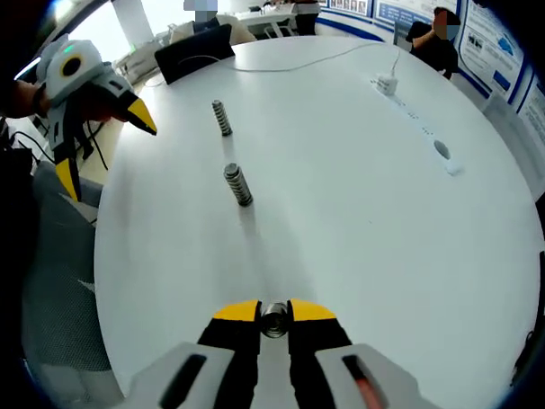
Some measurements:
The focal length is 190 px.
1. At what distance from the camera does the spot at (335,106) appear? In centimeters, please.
26.7 centimeters or so.
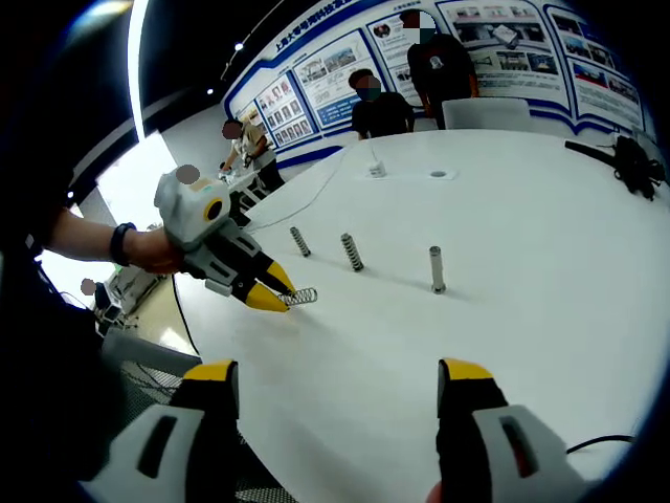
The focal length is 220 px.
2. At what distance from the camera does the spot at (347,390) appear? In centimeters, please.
18.3 centimeters or so.
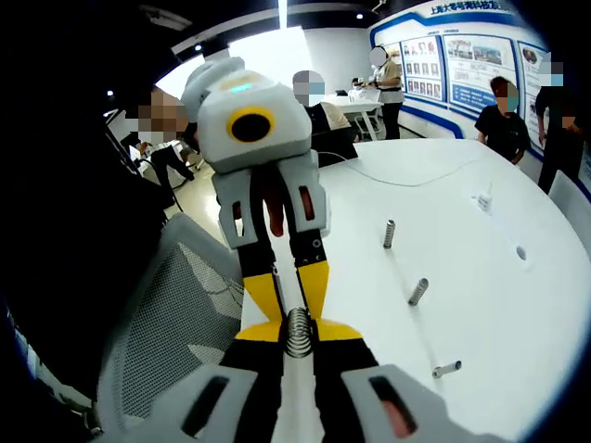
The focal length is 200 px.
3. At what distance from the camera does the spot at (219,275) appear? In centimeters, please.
33.0 centimeters or so.
